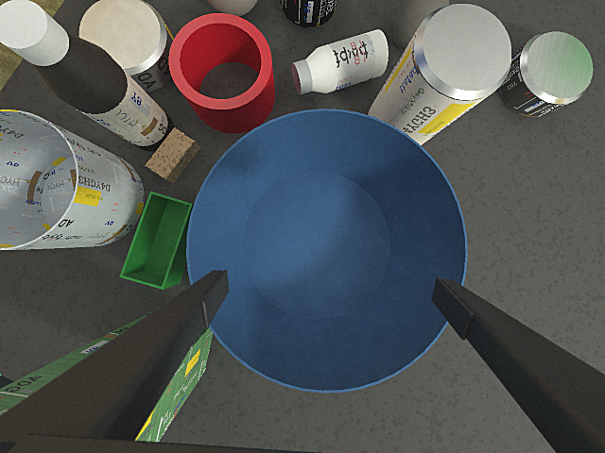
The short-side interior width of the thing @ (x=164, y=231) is 1.5 inches.
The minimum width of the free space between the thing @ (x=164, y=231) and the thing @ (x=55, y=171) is 0.8 inches.
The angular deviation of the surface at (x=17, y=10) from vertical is 90°.
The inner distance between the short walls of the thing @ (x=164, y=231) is 3.2 inches.
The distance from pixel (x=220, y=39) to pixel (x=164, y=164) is 5.6 inches.
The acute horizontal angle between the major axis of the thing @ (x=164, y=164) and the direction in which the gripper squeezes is 58°.
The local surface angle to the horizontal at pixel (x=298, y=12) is 90°.
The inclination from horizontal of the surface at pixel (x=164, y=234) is 0°.
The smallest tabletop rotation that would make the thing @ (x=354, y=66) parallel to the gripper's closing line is 22°.
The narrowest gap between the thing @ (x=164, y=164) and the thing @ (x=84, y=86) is 0.2 inches.
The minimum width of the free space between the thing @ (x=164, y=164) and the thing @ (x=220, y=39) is 1.0 inches.
